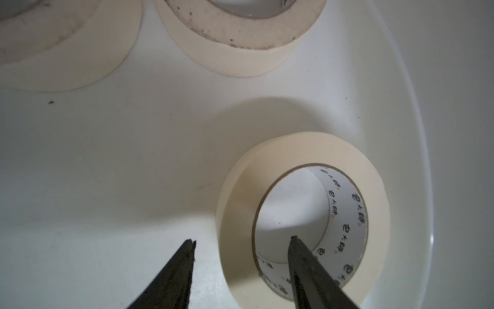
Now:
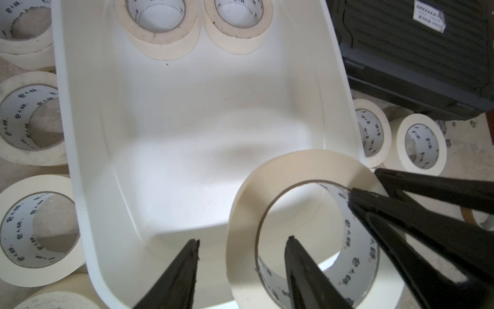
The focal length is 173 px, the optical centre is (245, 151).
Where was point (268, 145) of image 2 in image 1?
hidden
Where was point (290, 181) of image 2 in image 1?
moved
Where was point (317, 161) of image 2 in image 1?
moved
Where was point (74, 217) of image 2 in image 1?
out of view
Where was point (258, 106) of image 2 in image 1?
[272, 198]
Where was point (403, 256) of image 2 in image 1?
moved
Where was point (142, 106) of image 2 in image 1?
out of view
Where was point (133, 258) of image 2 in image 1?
out of view
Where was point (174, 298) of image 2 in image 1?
on the gripper
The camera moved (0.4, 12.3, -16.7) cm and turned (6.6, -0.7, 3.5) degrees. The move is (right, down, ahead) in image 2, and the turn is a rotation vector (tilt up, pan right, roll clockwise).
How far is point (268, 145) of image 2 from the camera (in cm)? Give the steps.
Match in image 1: hidden, so can't triangulate
Estimated depth: about 29.7 cm
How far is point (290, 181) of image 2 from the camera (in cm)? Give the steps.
Match in image 1: it moved, so can't triangulate
Estimated depth: about 10.8 cm
